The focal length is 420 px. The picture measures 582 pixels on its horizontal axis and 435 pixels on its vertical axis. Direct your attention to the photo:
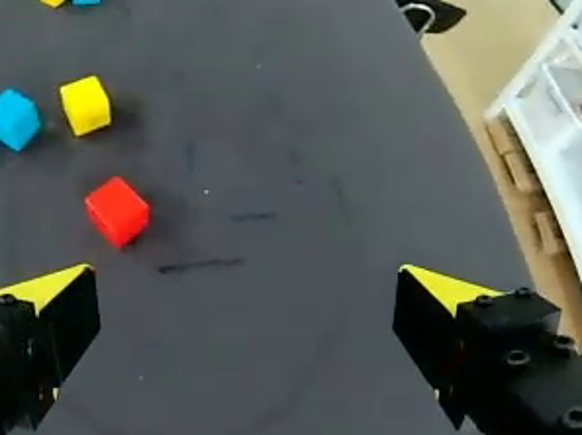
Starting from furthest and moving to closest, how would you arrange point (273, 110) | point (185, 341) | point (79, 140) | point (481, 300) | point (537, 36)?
point (537, 36)
point (273, 110)
point (79, 140)
point (185, 341)
point (481, 300)

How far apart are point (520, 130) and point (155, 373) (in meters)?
1.641

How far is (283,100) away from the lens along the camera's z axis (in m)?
0.361

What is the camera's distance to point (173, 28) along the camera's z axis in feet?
1.193

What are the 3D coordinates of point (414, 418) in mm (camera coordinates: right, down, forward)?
(90, 151, 269)

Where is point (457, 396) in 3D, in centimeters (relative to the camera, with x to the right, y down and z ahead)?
(3.6, 4.1, 7.9)

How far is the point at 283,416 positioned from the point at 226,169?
0.187 m

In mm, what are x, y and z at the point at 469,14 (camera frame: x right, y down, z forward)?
(1089, -1140, 2078)

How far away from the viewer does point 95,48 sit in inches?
12.88

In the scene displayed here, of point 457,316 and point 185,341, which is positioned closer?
point 457,316

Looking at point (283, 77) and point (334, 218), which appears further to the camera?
point (283, 77)

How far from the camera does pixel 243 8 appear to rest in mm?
404

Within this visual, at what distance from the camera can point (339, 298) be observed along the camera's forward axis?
29.6 centimetres

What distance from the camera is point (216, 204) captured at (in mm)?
301

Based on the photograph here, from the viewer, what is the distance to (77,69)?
31.3 cm

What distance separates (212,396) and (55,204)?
0.169 meters

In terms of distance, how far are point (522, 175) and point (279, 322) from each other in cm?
155.1

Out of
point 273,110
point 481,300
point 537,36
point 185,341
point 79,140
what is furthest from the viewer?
point 537,36

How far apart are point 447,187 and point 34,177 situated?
1.158 ft

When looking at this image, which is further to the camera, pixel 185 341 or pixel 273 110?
pixel 273 110

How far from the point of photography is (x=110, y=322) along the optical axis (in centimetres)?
24.3

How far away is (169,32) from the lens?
36.1 cm

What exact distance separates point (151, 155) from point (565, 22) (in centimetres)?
150.5
